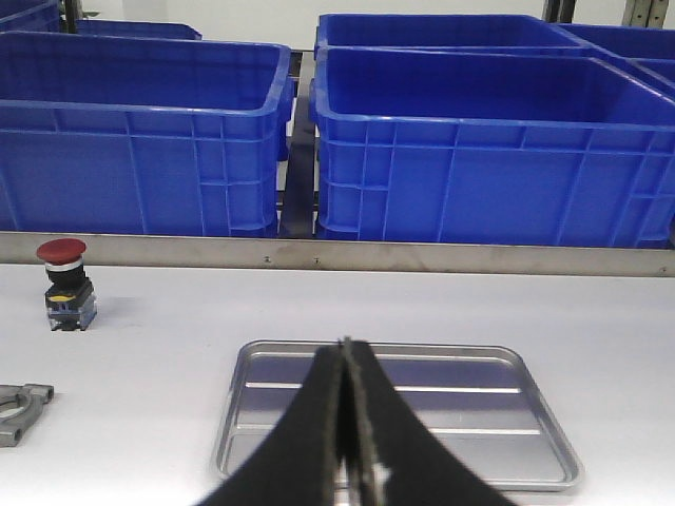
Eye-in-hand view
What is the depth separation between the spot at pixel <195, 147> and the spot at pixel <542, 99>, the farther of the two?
28.8 cm
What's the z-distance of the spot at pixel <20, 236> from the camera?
57.4 cm
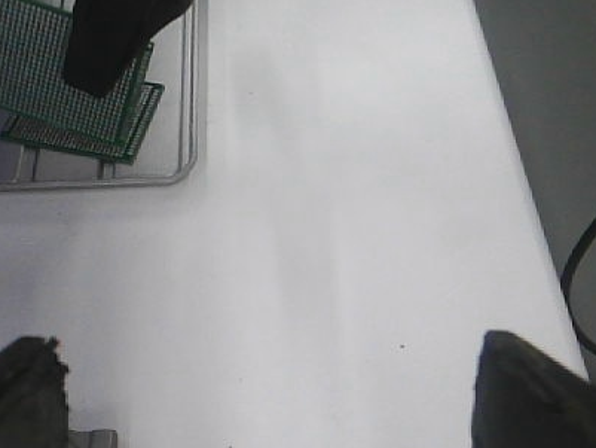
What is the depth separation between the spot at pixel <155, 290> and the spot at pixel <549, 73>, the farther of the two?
100.2 cm
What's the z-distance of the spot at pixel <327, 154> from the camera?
41.2 cm
